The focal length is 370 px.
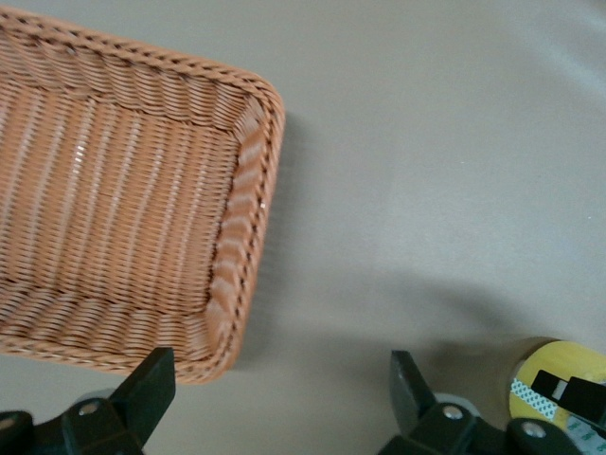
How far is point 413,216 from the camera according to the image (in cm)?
36.4

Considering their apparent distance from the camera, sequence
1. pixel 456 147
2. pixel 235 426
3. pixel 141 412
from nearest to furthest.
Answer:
pixel 141 412 < pixel 235 426 < pixel 456 147

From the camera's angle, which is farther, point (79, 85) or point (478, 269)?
point (478, 269)

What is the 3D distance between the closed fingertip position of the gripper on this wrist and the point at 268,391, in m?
0.206

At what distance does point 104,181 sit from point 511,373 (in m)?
0.434

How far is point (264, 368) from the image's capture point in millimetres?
348

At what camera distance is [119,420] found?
0.102 meters

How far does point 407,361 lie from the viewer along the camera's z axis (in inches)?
5.32

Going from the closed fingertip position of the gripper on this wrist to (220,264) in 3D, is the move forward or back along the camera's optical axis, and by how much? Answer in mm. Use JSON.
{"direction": "forward", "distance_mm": 159}

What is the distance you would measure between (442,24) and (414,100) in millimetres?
84

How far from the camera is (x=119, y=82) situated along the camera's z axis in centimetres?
30.1

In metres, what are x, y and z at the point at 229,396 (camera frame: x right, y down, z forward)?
(-0.072, 0.155, 0.344)

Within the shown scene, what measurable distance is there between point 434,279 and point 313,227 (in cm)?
13.2

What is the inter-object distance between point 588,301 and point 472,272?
0.136 m

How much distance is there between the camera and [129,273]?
0.327 metres

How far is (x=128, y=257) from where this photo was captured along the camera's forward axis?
327mm

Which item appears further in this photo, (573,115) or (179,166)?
(573,115)

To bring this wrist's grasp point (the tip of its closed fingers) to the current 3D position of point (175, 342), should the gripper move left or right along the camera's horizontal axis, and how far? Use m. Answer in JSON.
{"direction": "left", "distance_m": 0.098}

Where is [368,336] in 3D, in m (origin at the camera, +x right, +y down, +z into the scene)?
(0.062, 0.102, 0.360)

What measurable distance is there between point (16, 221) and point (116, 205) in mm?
84

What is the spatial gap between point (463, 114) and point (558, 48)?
12.8 cm

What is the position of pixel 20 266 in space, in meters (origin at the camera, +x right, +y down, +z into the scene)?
(-0.249, 0.031, 0.317)

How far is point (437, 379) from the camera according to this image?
369 mm

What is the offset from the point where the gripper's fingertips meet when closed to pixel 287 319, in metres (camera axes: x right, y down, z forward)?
(-0.007, 0.022, 0.186)

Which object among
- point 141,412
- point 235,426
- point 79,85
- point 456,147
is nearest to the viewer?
point 141,412

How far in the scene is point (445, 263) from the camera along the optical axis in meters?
0.369

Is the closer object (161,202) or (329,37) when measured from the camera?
(161,202)
